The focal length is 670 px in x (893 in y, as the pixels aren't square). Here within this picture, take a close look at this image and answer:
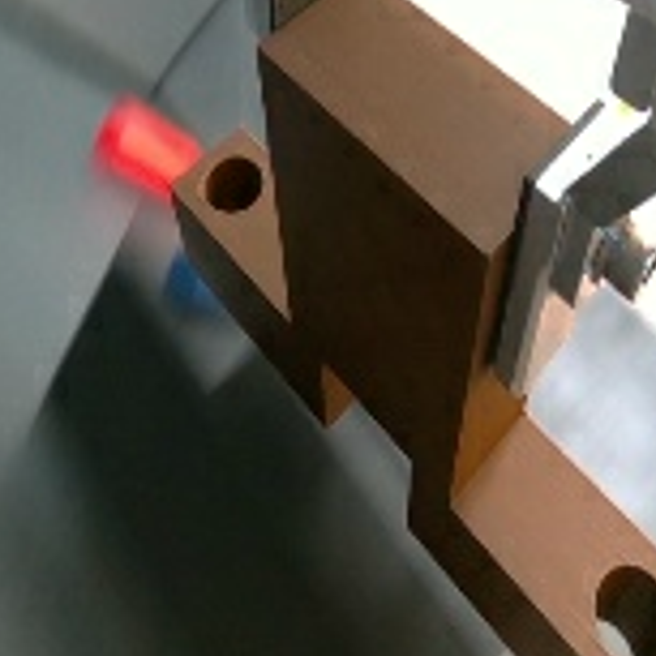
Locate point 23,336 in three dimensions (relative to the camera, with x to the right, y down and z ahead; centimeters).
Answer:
(-9.3, 0.2, 21.0)

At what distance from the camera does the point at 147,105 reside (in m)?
0.515

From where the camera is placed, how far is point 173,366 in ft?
0.567

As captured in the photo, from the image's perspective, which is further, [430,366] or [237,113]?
[237,113]

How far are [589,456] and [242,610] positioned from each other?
0.943ft

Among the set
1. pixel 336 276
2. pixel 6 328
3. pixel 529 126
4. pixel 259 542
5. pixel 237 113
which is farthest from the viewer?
pixel 237 113

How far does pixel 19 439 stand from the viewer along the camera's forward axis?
0.177m

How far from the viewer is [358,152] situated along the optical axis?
0.121 m

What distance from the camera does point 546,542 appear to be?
15.4 centimetres

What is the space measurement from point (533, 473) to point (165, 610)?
3.72 inches

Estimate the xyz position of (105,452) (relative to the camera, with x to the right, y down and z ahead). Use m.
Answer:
(-0.059, 0.025, 0.180)

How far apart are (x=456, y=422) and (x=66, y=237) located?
0.196 m

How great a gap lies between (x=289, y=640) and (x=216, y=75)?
43.7cm

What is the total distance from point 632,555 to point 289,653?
0.082 m

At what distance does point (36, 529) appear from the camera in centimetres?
16.1

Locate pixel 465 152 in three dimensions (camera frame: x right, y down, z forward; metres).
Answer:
(0.024, -0.023, 0.117)

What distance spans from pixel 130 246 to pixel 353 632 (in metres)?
0.095

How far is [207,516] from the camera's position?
16.9 centimetres

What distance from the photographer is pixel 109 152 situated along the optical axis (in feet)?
1.207

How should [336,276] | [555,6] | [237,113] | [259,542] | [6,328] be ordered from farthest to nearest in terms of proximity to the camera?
[555,6], [237,113], [6,328], [259,542], [336,276]

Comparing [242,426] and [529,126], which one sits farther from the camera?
[242,426]

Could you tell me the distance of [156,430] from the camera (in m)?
0.174

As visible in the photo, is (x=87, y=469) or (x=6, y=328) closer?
(x=87, y=469)
